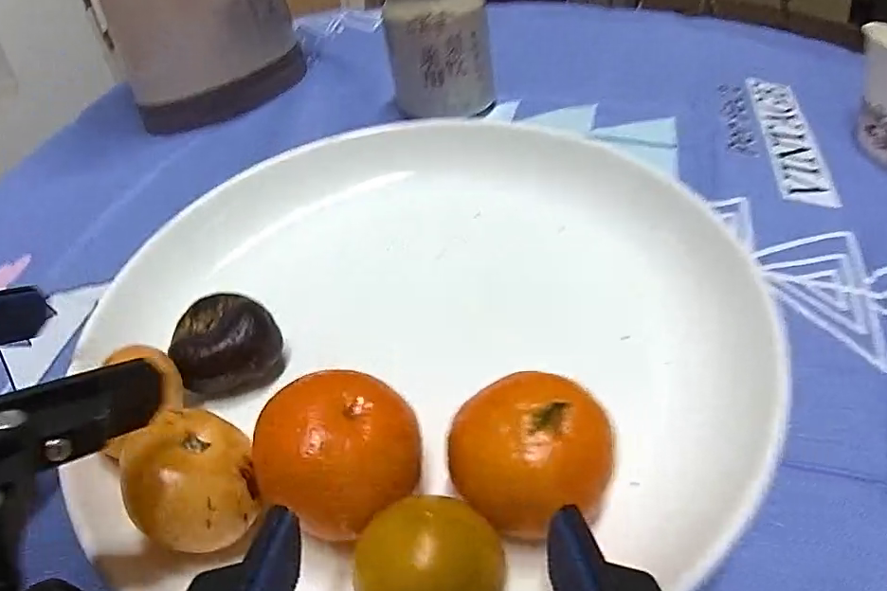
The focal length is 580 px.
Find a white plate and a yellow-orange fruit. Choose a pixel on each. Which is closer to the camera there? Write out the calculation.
White plate: pixel (479, 245), depth ≈ 25.1 cm
Yellow-orange fruit: pixel (428, 571), depth ≈ 12.7 cm
Depths: 12.7 < 25.1
Closer: yellow-orange fruit
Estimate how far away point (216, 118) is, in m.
0.416
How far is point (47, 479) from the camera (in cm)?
20.9
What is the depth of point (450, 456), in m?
0.155
